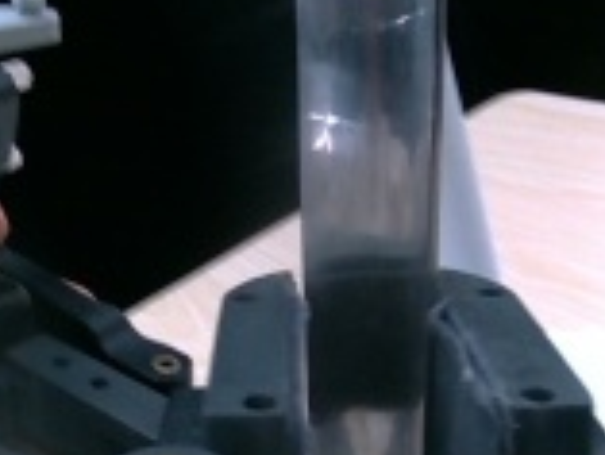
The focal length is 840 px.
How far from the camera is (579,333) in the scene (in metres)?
0.394

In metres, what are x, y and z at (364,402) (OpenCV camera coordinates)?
(0.007, 0.020, 0.096)

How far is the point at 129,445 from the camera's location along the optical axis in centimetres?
15.2

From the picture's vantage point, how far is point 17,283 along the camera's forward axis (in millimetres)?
172

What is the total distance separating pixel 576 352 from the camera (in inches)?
15.10

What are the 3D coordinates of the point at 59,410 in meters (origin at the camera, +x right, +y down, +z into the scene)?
(-0.046, 0.035, 0.156)

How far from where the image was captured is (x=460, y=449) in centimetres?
8.3

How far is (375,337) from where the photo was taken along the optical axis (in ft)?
0.313

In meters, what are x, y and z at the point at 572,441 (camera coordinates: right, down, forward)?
(0.024, 0.019, 0.073)

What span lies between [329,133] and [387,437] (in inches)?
1.41

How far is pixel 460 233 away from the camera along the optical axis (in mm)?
254

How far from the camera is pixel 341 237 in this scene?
0.096 metres

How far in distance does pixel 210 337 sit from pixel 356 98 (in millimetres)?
426

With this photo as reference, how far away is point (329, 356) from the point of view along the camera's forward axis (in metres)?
0.096

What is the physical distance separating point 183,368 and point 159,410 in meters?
0.014
